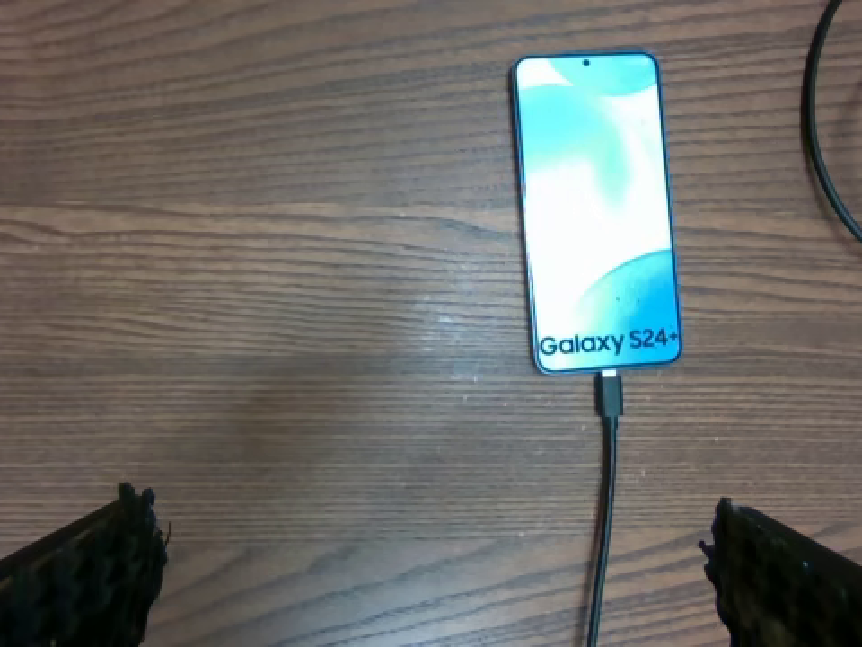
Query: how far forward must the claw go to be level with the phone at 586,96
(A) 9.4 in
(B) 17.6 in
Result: A
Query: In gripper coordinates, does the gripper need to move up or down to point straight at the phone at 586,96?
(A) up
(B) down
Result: A
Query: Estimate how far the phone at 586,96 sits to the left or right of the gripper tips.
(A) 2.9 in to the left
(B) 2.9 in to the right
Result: B
